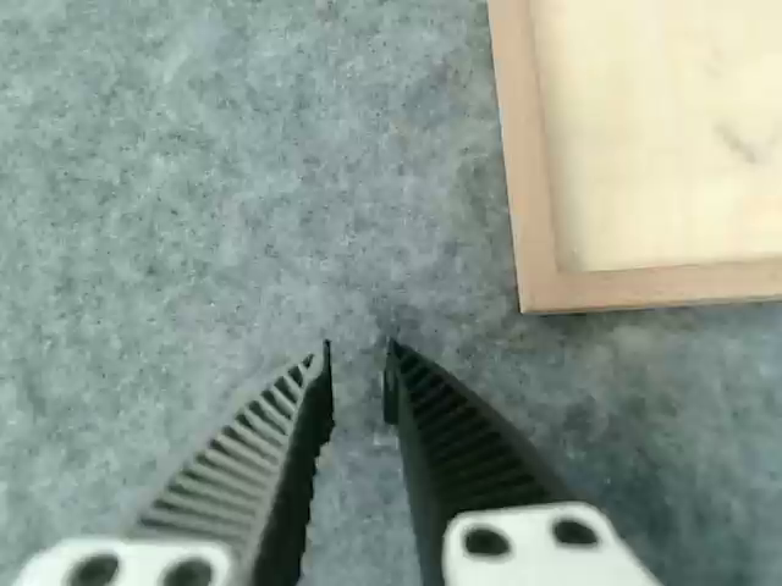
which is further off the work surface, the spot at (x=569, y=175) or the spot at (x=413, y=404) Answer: spot at (x=413, y=404)
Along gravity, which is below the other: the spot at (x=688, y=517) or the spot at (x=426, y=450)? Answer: spot at (x=688, y=517)
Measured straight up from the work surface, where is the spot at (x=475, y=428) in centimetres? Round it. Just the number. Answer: 5
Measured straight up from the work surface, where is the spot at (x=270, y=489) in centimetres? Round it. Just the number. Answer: 6
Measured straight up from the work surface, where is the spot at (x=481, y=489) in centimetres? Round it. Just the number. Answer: 6
